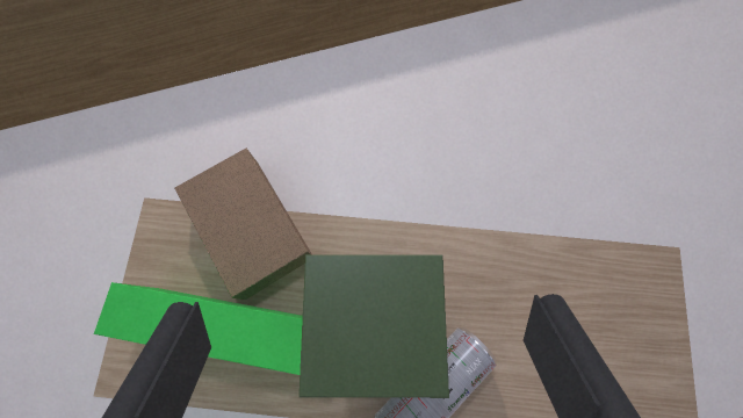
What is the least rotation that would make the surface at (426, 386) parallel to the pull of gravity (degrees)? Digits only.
90
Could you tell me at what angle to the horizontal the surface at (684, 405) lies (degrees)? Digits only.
0
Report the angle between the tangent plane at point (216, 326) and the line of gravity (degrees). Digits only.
90
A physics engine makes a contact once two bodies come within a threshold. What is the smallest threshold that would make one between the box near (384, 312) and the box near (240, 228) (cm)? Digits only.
4.7
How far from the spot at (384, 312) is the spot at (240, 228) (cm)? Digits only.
26.9
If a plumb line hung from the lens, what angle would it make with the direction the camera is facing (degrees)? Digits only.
15
